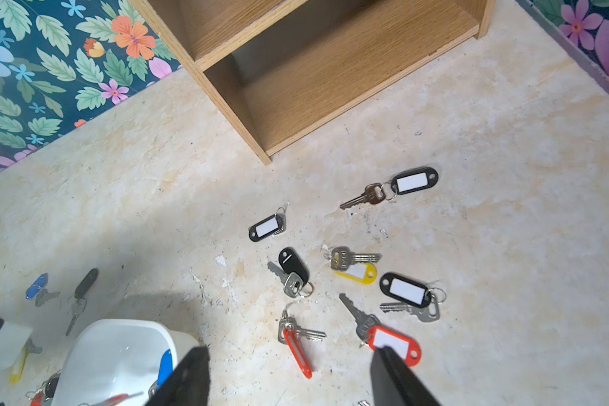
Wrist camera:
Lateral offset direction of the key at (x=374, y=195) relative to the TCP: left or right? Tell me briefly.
For the key at (x=374, y=195), it's right.
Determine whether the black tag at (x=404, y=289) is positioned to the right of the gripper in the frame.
yes
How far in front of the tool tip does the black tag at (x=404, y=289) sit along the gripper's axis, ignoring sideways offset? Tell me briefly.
151 millimetres ahead.
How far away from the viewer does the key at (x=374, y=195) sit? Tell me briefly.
Approximately 325 millimetres.
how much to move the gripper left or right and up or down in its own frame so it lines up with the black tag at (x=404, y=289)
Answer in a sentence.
It's 119 millimetres right and 107 millimetres down in the gripper's frame.
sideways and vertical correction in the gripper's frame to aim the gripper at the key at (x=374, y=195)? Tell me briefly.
Go 104 millimetres right and 50 millimetres down.
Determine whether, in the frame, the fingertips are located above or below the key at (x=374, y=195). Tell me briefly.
The fingertips appear below the key at (x=374, y=195) in the frame.
